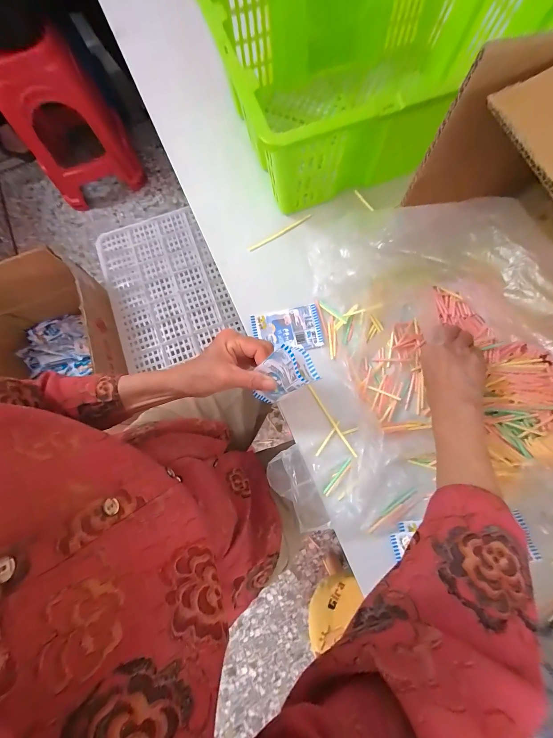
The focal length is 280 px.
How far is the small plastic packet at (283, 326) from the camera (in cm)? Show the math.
Endpoints: (253, 335), (320, 322)
Actual size ≈ 10.8 cm
Apparent size = √((320 - 253)² + (335 - 322)²) = 68 px
Depth = focal length × actual size / apparent size = 280 × 10.8 / 68 = 44.5 cm
